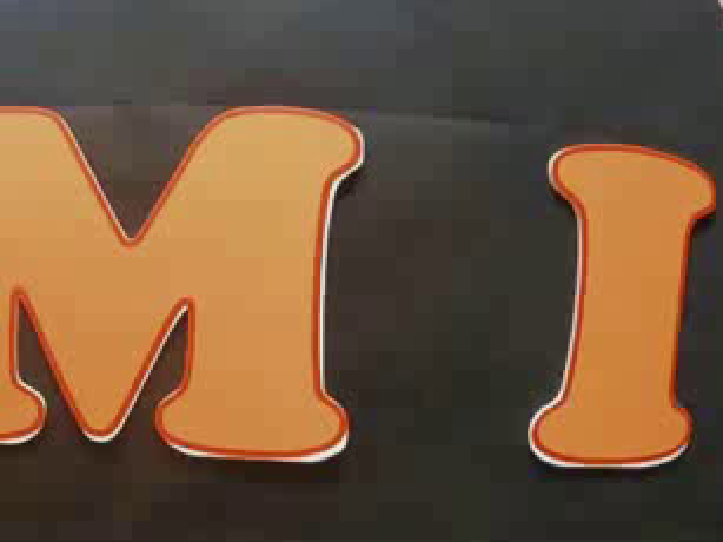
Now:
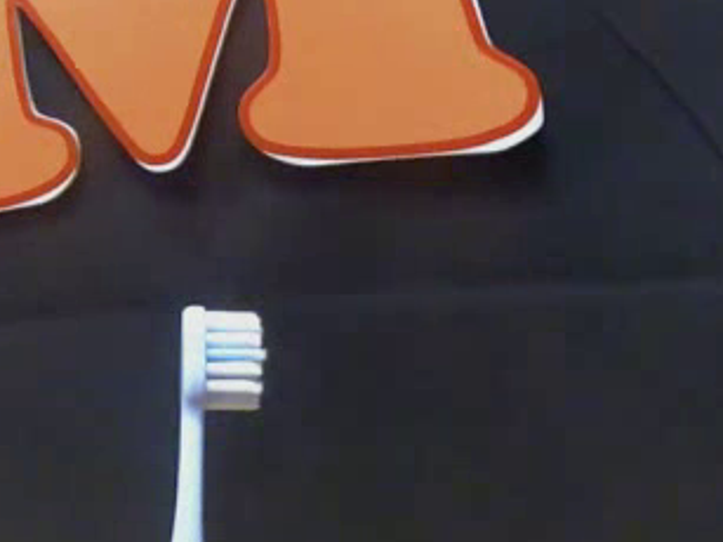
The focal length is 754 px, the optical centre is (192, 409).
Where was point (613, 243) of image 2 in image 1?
[373, 517]
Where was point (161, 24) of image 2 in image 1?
[117, 339]
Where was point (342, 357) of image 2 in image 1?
out of view
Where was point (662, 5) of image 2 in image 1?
[448, 367]
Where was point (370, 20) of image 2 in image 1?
[252, 360]
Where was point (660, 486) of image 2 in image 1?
out of view
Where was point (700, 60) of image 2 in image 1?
[463, 405]
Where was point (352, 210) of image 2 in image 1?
[212, 480]
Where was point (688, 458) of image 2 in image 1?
out of view
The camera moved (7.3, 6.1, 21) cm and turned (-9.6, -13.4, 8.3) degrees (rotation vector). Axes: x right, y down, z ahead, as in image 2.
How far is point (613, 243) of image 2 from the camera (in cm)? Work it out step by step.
Match in image 1: (373, 517)
Lens distortion: too large to triangulate
Estimated depth: about 30.8 cm
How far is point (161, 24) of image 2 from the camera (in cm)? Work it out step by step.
Match in image 1: (117, 339)
Lens distortion: too large to triangulate
Estimated depth: about 33.1 cm
